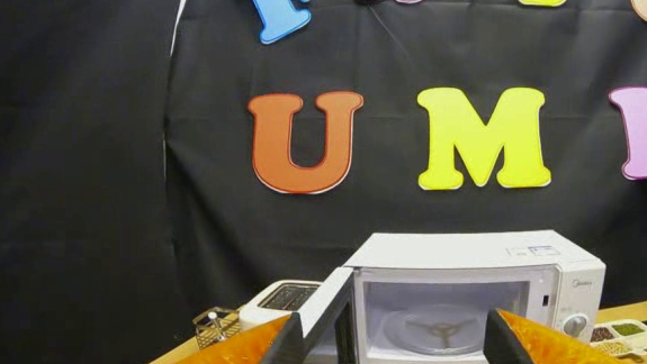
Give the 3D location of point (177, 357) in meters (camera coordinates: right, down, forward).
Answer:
(-0.297, 0.373, 0.570)

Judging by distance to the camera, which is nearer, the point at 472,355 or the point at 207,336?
the point at 472,355

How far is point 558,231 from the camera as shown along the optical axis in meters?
0.743

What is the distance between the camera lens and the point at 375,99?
89.5 cm

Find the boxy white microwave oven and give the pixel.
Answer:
(475, 293)

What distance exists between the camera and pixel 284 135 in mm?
934

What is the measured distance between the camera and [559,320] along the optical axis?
40.9 cm

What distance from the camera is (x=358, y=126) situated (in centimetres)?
90.0

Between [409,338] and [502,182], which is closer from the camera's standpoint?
[409,338]

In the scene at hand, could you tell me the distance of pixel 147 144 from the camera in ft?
3.001

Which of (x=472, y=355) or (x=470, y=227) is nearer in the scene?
(x=472, y=355)

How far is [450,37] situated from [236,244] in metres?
0.860

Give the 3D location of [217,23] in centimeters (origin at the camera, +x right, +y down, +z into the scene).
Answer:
(-35.1, -53.8, 97.9)

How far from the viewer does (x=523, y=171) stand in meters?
0.783

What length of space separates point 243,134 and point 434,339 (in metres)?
0.736

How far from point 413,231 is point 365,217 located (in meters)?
0.127

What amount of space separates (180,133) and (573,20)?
1.182 metres

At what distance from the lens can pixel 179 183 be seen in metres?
0.991
